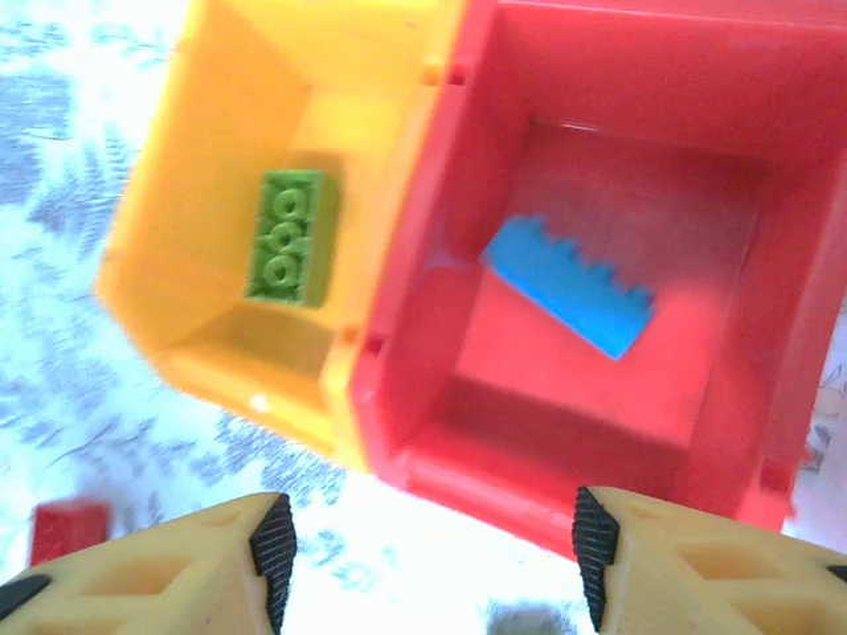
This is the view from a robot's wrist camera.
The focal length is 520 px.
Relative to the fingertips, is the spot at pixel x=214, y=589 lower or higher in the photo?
lower
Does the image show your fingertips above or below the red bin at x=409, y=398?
below
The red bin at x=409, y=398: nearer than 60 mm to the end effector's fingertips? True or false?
false
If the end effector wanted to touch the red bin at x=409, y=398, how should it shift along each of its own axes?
7 mm left, 34 mm down and 87 mm forward
